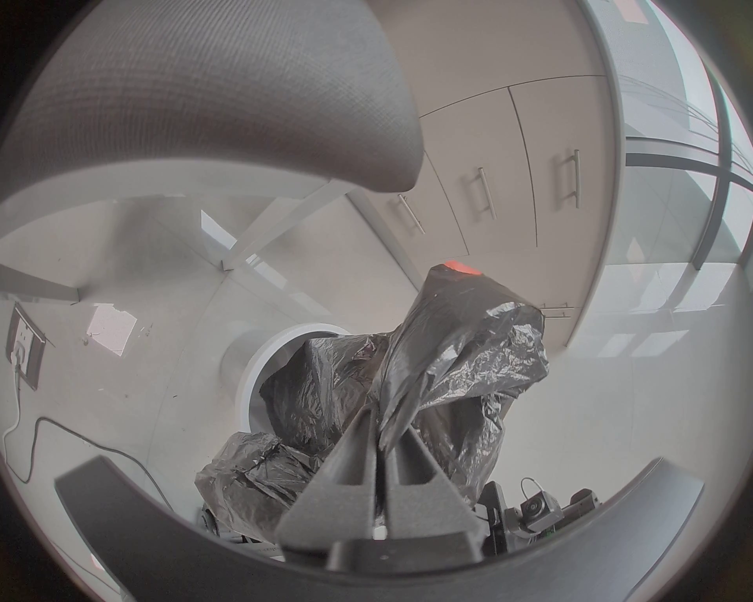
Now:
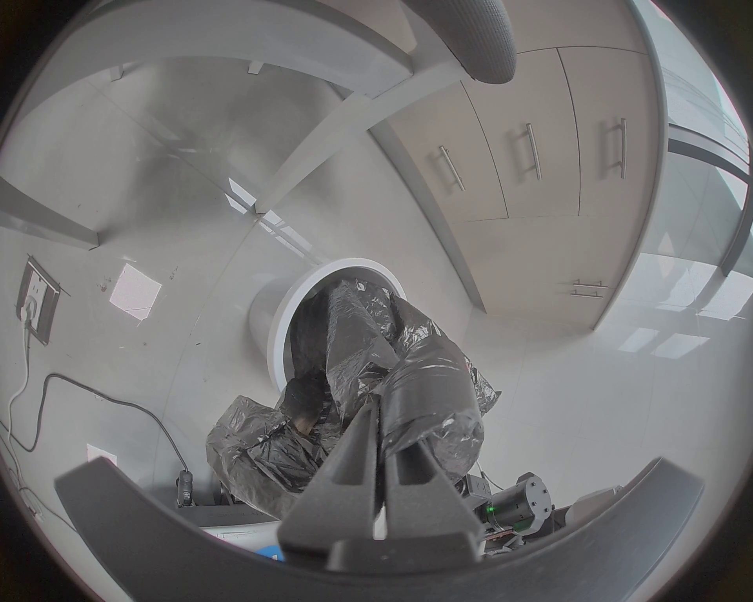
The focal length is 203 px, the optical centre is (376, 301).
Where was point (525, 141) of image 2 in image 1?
[478, 184]
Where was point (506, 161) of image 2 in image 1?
[462, 204]
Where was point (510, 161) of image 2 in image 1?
[465, 203]
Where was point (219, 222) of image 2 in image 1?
[190, 280]
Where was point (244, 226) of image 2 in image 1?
[213, 282]
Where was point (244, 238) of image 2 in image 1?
[215, 294]
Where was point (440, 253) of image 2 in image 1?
[409, 289]
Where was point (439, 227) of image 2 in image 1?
[406, 265]
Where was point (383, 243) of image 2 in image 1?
[350, 287]
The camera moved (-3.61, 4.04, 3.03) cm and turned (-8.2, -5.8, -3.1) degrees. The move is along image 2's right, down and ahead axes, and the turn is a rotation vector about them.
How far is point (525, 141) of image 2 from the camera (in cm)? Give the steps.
In image 1: (478, 184)
Lens distortion: too large to triangulate
Depth ~ 33.2 cm
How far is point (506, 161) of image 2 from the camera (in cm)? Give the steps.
In image 1: (462, 204)
Lens distortion: too large to triangulate
Depth ~ 40.4 cm
